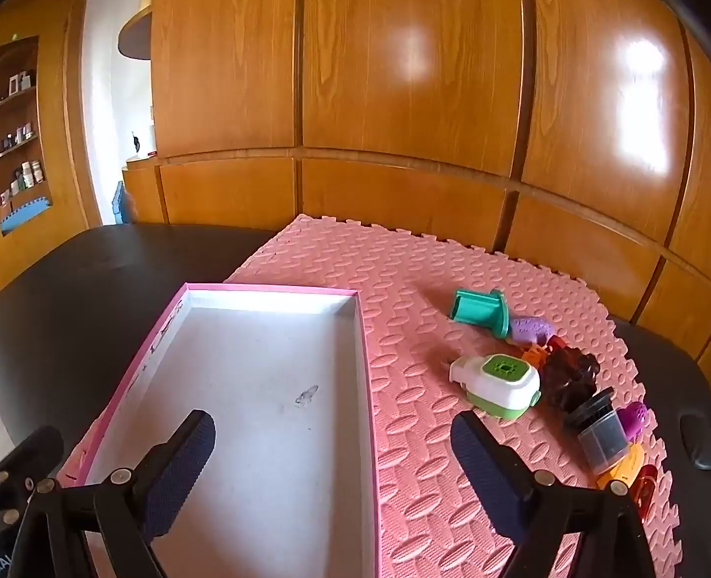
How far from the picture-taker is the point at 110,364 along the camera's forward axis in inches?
9.65

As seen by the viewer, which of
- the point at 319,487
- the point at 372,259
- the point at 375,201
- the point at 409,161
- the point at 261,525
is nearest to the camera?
the point at 261,525

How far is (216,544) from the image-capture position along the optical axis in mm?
120

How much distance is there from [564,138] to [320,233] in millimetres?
457

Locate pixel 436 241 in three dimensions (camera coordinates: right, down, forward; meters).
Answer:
(0.142, -0.085, 0.518)

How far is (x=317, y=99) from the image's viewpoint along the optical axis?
0.458m

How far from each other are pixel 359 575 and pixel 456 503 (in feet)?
0.275

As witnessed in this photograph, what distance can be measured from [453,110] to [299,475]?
51.8cm

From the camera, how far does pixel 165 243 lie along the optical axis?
0.540 meters

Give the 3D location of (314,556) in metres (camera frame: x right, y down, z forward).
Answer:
(-0.021, 0.154, 0.126)

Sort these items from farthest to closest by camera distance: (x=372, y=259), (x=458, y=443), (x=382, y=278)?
(x=372, y=259)
(x=382, y=278)
(x=458, y=443)

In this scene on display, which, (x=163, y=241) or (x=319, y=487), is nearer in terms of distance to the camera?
(x=319, y=487)

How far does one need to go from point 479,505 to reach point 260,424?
172 mm

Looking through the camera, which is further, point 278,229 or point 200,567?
point 278,229

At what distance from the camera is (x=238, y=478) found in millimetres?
162

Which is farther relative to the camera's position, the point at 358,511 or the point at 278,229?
the point at 278,229

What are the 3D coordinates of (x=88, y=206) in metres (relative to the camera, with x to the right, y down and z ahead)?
(-1.620, -0.578, 1.306)

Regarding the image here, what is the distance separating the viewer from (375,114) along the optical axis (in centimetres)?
45.3

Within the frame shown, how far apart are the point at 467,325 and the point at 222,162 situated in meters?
0.556

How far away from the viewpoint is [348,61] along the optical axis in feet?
1.341

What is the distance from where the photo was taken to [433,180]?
49.0 cm

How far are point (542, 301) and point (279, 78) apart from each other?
0.570 metres

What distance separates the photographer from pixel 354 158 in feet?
1.663
